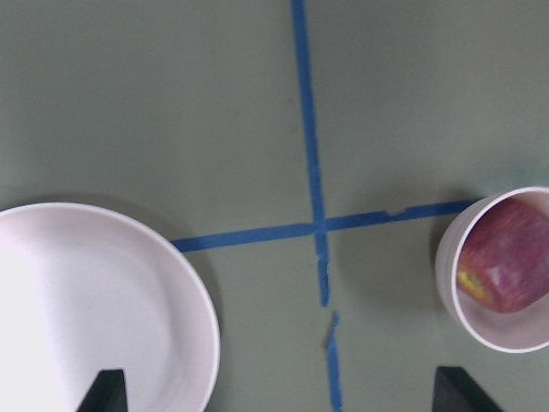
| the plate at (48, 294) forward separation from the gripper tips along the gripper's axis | 7.0 inches |
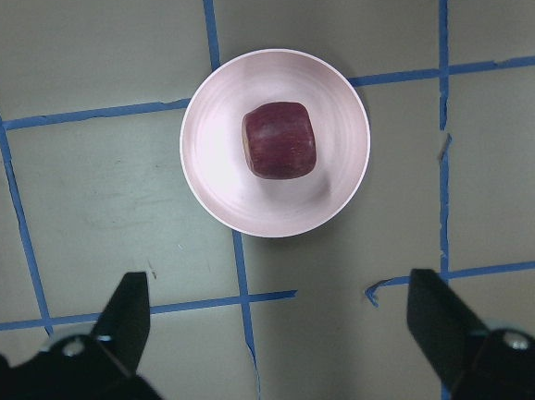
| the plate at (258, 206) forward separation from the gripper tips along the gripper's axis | 12.1 inches |
